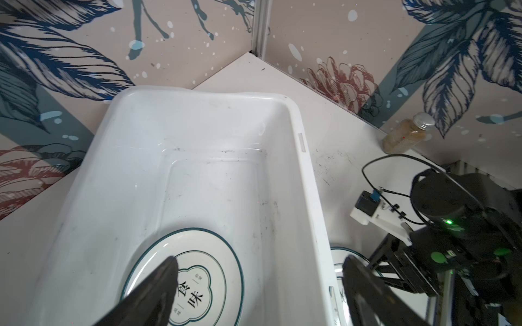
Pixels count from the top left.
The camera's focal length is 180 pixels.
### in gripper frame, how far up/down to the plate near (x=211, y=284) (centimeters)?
down 21.9 centimeters

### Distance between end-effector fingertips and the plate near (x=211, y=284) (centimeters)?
26.2 centimeters

